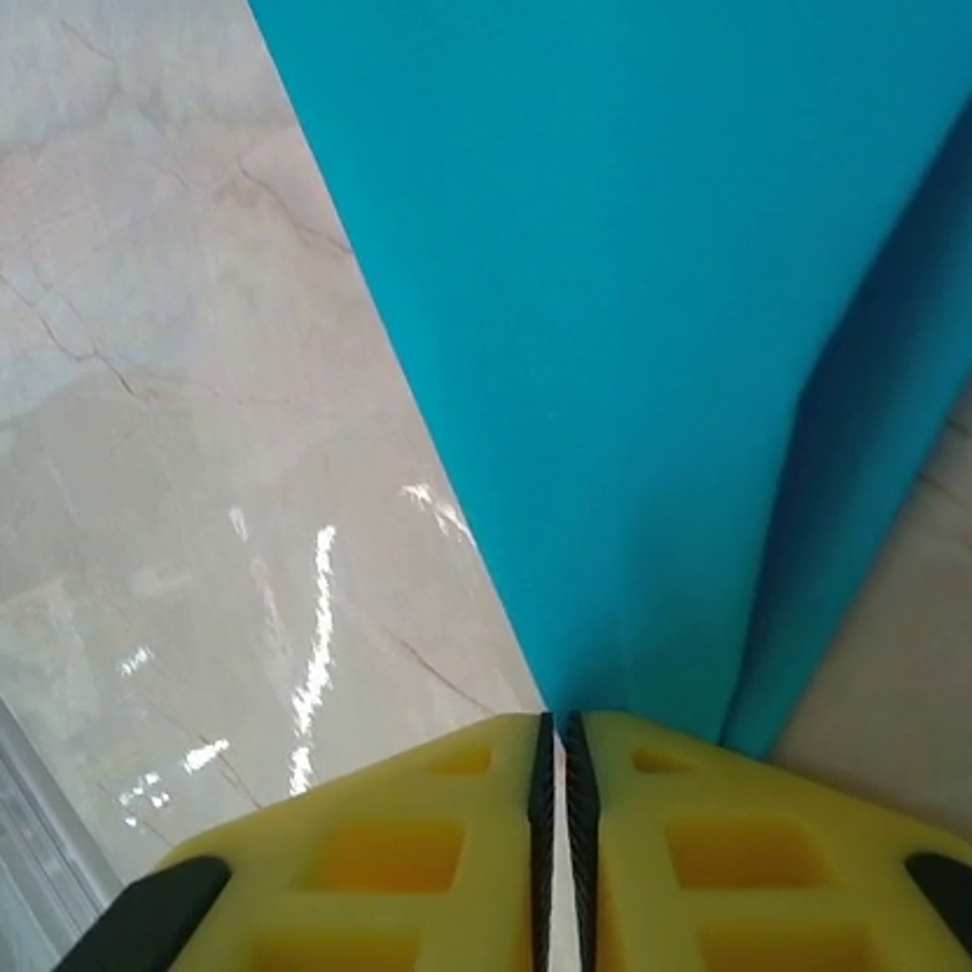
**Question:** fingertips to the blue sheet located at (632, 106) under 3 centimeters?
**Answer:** no

